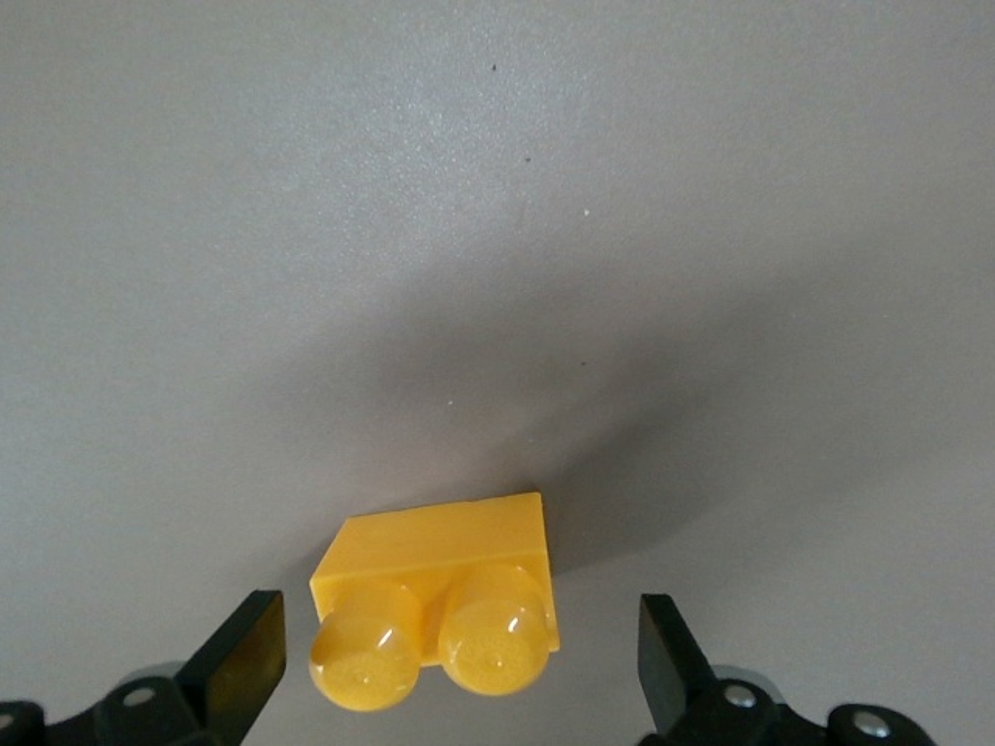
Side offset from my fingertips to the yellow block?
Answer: left by 6 mm
